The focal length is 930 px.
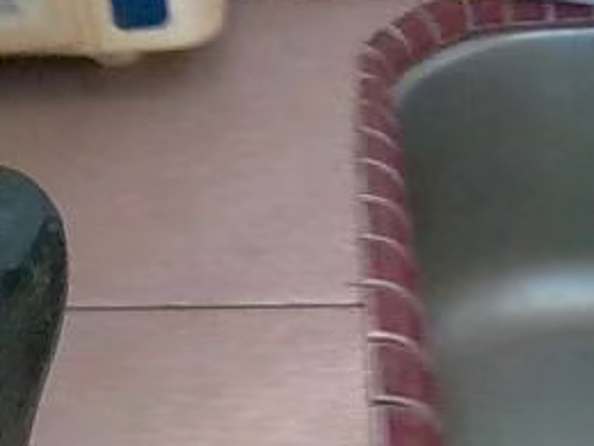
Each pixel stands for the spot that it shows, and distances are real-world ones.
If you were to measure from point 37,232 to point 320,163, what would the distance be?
203 mm

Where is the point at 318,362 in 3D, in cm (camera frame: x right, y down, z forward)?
(0.5, 3.3, 22.1)

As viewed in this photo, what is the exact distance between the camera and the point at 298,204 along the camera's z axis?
0.27 meters

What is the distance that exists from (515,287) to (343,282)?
202mm

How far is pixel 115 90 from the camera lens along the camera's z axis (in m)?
0.33

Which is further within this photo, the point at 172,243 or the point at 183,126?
the point at 183,126

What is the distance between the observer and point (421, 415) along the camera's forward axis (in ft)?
0.69

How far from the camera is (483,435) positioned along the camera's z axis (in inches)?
14.81

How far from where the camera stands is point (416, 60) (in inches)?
14.26

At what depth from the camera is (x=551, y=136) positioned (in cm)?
40.1

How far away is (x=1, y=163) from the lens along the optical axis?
294 mm

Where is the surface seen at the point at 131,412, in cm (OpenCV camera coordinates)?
(-3.8, 4.3, 21.0)

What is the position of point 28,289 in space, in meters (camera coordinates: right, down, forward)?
(-0.026, 0.006, 0.088)

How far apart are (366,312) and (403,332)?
0.035 ft

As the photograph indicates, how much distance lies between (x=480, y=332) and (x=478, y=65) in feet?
0.39

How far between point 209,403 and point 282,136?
117 millimetres

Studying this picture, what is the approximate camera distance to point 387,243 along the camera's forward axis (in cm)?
25.7

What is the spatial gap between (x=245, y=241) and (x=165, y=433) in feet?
0.23

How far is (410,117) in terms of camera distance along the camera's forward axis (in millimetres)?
365
